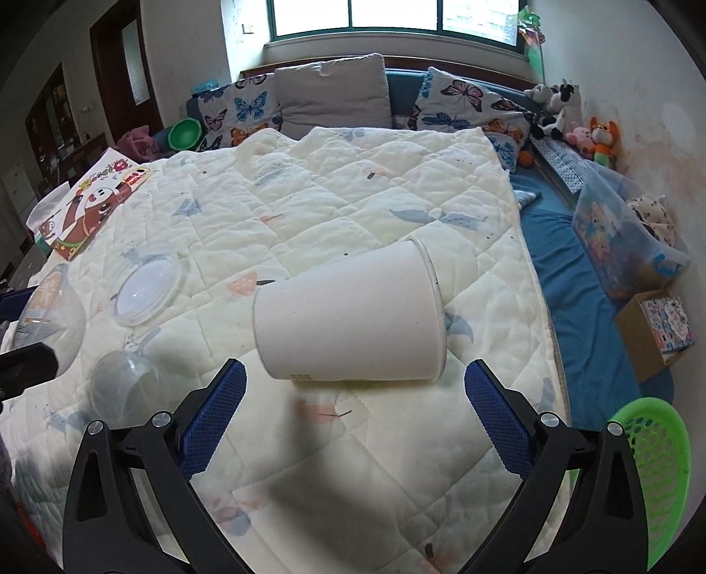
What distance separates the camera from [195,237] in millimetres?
248

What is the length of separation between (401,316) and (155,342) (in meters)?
0.19

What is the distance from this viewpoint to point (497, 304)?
0.18 metres

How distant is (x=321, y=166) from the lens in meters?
0.33

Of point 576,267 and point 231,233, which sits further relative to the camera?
point 576,267

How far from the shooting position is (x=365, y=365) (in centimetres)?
11.8

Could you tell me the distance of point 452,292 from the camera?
0.618 feet

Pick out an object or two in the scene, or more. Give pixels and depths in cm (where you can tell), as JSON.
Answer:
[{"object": "white paper cup", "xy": [351, 320], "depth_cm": 11.4}, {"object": "clear round lid", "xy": [146, 287]}, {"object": "small clear dome", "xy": [124, 389]}]

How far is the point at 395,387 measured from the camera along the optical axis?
0.481ft

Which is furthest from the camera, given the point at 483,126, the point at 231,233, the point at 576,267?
the point at 483,126

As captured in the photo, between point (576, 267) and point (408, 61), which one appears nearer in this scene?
point (576, 267)

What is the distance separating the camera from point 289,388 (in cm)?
14.9

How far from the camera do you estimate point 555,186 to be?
0.89m

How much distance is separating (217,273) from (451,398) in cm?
20.1

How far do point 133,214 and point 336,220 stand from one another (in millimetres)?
334

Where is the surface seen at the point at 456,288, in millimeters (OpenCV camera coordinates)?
(74, 3, 191)

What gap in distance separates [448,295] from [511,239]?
0.10 m

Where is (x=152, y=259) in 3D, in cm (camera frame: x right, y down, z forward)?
(-21.5, -2.6, 23.1)
